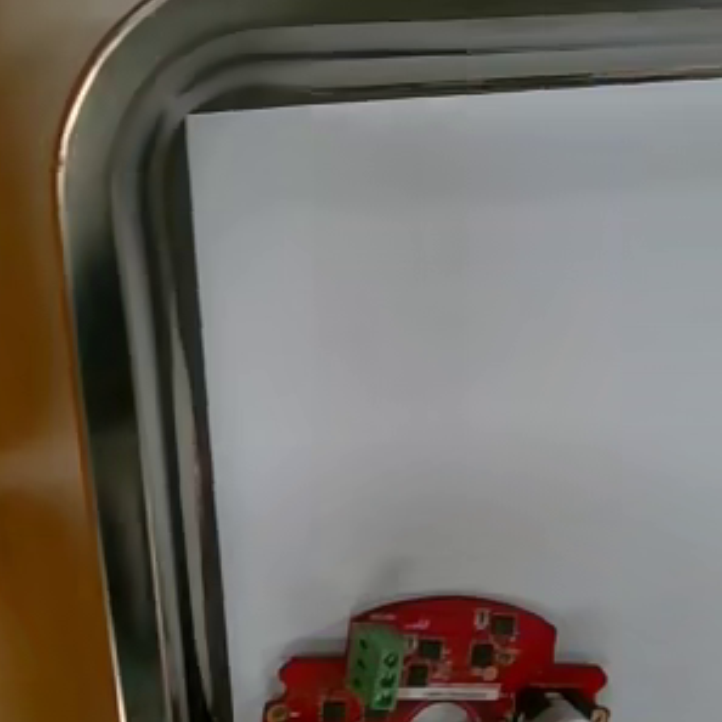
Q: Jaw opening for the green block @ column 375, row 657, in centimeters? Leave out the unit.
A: 1.3
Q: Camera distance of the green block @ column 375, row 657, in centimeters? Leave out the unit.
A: 23.0
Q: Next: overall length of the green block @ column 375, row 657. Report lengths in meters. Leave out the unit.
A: 0.021
